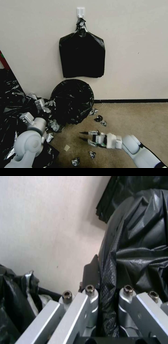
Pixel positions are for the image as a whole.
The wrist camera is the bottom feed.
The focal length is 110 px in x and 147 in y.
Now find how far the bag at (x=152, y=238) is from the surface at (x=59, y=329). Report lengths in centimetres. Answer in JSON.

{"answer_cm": 13.5}

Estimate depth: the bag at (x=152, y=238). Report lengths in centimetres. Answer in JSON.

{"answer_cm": 13.9}

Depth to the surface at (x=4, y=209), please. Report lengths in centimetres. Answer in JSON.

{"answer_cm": 37.4}

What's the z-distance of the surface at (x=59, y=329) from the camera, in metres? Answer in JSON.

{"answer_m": 0.065}

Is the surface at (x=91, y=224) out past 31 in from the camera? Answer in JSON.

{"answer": false}

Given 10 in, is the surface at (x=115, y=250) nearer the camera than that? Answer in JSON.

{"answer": true}

